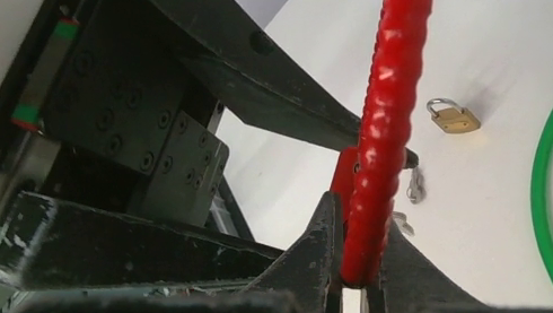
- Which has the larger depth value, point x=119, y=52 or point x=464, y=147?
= point x=464, y=147
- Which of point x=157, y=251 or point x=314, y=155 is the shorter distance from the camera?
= point x=157, y=251
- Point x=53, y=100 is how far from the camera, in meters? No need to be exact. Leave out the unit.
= 0.13
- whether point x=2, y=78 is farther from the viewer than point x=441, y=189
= No.
